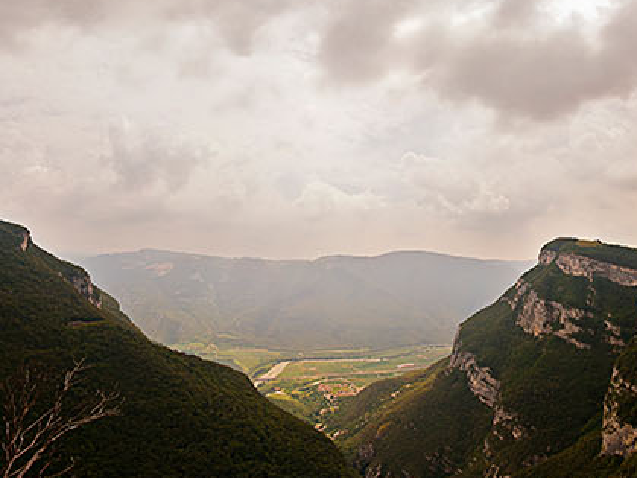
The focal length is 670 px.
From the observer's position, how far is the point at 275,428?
78.3 m

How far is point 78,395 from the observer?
65.1 meters

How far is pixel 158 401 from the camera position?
229 ft

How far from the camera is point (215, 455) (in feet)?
214

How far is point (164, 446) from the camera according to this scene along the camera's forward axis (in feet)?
203

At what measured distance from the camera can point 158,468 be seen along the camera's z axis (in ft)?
190

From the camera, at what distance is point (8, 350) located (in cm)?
6688
